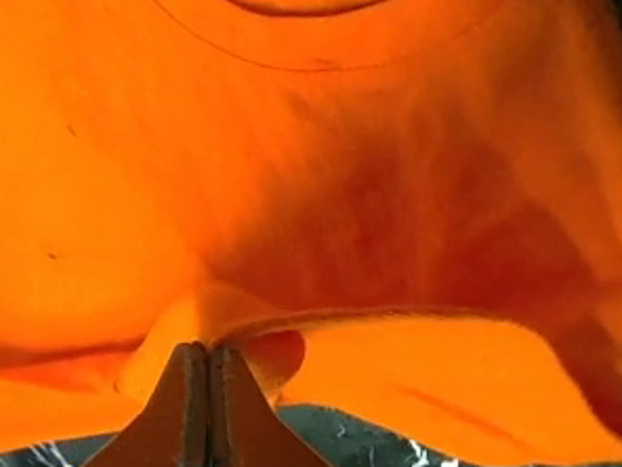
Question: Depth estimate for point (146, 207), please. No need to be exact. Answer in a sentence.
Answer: The range from the camera to point (146, 207) is 29 centimeters.

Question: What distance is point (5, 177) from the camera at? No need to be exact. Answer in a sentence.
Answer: The camera is separated from point (5, 177) by 32 centimeters.

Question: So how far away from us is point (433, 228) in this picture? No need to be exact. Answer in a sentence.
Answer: From the look of it, point (433, 228) is 24 centimeters from the camera.

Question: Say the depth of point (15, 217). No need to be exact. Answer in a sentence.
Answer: The distance between the camera and point (15, 217) comes out to 33 centimeters.

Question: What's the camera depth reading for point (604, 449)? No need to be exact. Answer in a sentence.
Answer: Point (604, 449) is at a depth of 23 centimeters.

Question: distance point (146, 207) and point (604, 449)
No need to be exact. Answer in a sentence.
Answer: The actual distance between point (146, 207) and point (604, 449) is close to 16 centimeters.

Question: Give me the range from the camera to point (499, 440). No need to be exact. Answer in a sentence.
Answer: From the look of it, point (499, 440) is 24 centimeters from the camera.

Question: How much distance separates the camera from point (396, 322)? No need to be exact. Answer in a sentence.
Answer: The camera sees point (396, 322) at a depth of 23 centimeters.

